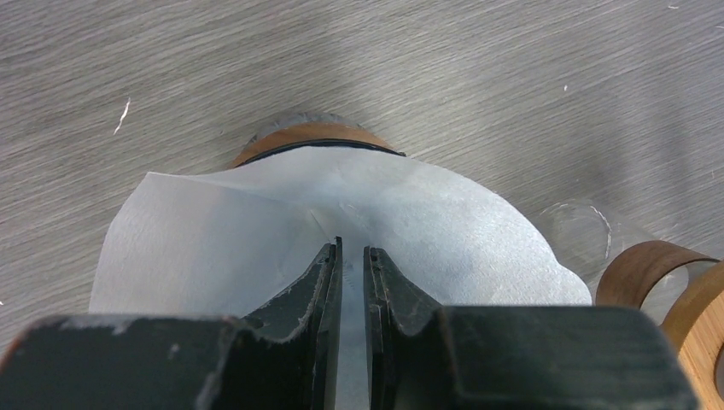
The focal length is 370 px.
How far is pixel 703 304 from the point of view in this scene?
158 millimetres

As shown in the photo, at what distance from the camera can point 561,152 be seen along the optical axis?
28.6cm

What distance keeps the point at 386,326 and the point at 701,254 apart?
226mm

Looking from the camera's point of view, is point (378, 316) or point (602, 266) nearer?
point (378, 316)

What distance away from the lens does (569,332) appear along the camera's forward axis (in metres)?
0.03

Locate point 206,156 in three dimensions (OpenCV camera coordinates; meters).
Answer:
(-0.106, -0.033, 0.250)

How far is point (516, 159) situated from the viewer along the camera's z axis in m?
0.28

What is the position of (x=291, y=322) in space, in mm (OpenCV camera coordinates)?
(-14, 23, 72)

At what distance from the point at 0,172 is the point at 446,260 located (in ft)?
0.93

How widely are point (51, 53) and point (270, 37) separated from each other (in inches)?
5.18

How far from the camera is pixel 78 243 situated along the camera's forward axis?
9.95 inches

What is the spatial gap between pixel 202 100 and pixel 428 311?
0.723 feet

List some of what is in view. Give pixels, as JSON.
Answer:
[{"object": "dripper", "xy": [317, 136]}, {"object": "coffee filter", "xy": [213, 248]}]

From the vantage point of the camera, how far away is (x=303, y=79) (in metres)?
0.25

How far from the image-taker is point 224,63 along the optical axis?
237 mm

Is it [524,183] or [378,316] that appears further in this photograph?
[524,183]

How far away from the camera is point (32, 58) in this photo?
222 millimetres

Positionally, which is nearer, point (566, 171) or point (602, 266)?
point (566, 171)
